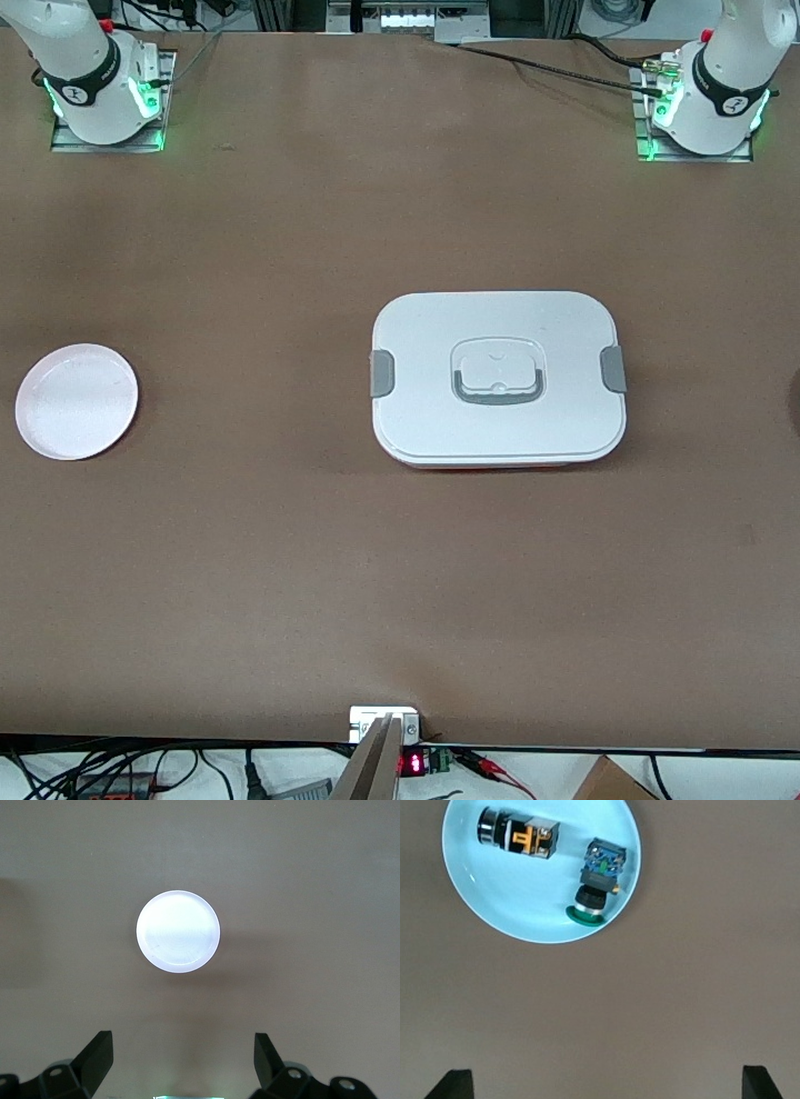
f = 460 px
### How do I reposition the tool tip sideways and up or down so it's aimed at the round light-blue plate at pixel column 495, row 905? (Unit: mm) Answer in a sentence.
The move is 134 millimeters to the left and 35 millimeters up.

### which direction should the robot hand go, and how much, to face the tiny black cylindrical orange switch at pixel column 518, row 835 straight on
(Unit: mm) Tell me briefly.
Just 96 millimeters to the left and 102 millimeters up.

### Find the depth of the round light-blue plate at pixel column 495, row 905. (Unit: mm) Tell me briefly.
Roughly 455 millimeters from the viewpoint.

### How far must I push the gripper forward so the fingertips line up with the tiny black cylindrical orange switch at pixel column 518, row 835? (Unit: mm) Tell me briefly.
243 millimeters or so.

